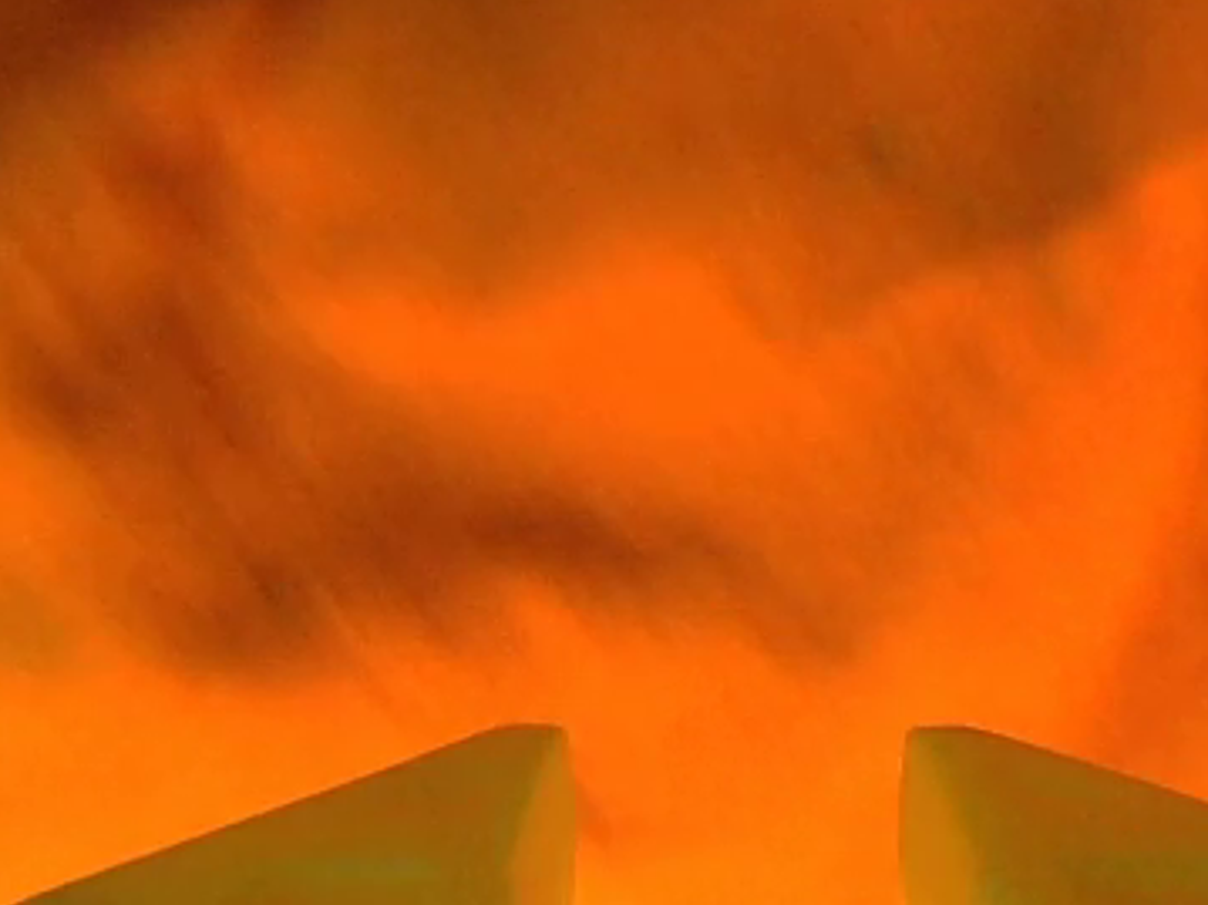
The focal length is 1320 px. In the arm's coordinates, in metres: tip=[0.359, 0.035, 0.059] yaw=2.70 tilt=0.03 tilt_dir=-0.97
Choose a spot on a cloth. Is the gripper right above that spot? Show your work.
Cloth: pixel (748, 220)
Going straight down, the gripper lands at: (743, 449)
Gap right in the image ≈ 0.000 m
Gap up in the image ≈ 0.025 m
Image right, in the arm's axes = (cos(yaw), sin(yaw)) = (cos(2.70), sin(2.70)) = (-0.904, 0.427)
Image up, in the arm's axes = (-sin(yaw), cos(yaw)) = (-0.427, -0.904)
Move = gap right × image right + gap up × image up = 0.000 × (-0.904, 0.427) + 0.025 × (-0.427, -0.904) = (-0.011, -0.023) m
Target = tip + move = (0.359, 0.035) + (-0.011, -0.023) = (0.348, 0.012) m
Length of the move = √((-0.011)² + (-0.023)²) = 0.025 m
Lined up (within 0.02 m)? 0.025 ≥ 0.02, so no
